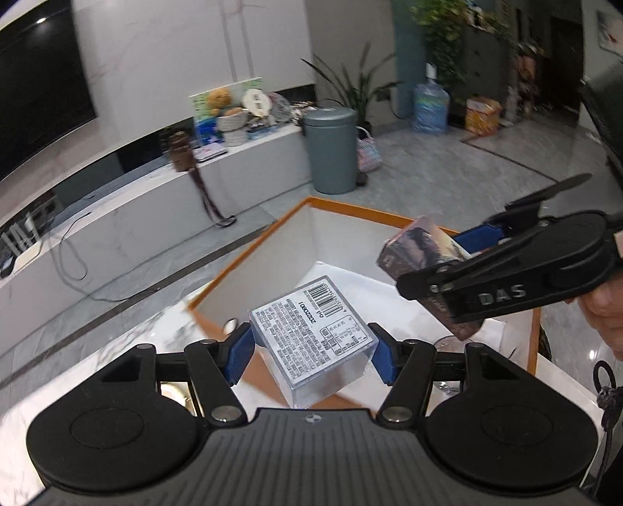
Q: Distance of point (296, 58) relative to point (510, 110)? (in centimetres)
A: 260.5
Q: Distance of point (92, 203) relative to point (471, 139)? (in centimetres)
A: 257.3
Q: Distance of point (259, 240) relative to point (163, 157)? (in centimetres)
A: 136.6
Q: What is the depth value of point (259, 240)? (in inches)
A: 12.3
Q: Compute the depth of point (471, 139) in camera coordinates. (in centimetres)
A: 190.3
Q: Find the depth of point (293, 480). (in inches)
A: 1.6
